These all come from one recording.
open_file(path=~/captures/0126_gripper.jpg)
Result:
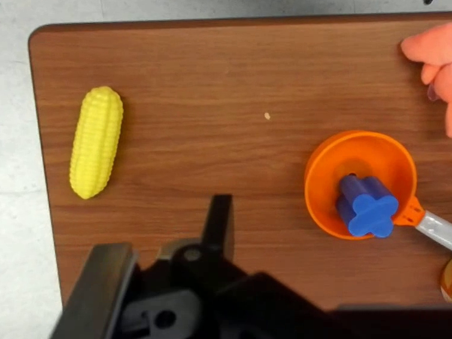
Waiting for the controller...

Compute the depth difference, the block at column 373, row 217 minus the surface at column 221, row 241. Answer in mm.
Roughly 187 millimetres
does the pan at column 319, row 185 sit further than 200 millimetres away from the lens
Yes
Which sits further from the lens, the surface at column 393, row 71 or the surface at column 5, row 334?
The surface at column 5, row 334
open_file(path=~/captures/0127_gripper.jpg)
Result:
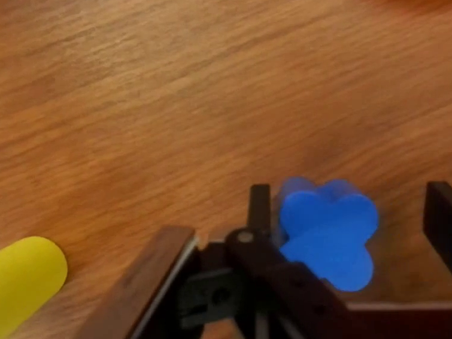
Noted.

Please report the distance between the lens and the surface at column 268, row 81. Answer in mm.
Roughly 188 millimetres
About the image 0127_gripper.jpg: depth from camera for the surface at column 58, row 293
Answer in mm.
Roughly 213 millimetres
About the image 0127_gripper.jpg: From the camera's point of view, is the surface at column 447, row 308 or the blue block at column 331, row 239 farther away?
The blue block at column 331, row 239
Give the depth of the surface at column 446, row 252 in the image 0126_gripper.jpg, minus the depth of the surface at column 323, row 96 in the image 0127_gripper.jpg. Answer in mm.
177 millimetres
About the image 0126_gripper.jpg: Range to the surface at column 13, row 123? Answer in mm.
Roughly 1141 millimetres
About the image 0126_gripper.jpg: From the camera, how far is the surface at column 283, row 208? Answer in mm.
Roughly 370 millimetres
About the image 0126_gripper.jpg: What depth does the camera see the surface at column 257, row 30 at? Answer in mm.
Roughly 340 millimetres
